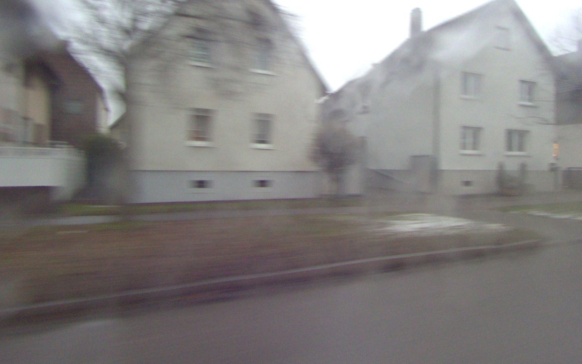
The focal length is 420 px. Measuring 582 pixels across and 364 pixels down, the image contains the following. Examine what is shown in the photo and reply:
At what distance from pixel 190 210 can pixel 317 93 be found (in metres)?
9.62

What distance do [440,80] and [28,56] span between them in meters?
21.3

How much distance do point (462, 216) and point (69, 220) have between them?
313 inches

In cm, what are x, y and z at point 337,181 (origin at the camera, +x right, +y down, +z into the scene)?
(203, -3, 1806)

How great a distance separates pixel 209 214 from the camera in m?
8.68

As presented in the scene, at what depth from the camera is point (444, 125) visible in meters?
20.1

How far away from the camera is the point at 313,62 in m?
17.1

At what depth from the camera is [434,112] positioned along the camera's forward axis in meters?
20.1

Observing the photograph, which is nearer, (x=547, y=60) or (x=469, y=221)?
(x=469, y=221)

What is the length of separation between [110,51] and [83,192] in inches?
255

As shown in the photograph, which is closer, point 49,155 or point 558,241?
point 558,241

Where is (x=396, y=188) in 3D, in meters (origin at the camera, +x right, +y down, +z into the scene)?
(4.77, 0.26, 18.59)

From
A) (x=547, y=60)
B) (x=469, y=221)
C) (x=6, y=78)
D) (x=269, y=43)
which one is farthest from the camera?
(x=547, y=60)

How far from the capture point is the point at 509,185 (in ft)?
66.2

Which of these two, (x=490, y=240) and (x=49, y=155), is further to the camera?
(x=49, y=155)

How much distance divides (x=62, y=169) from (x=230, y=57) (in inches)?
270

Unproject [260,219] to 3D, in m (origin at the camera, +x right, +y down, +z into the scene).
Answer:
(-0.59, 0.69, 8.18)

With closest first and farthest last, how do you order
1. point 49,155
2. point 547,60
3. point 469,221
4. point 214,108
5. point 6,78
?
point 469,221 → point 49,155 → point 214,108 → point 6,78 → point 547,60

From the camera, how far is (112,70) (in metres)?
8.26

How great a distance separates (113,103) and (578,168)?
1266 inches

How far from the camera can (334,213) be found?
30.8 feet

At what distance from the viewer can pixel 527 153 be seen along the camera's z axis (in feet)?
73.7

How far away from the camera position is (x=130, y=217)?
25.8 ft
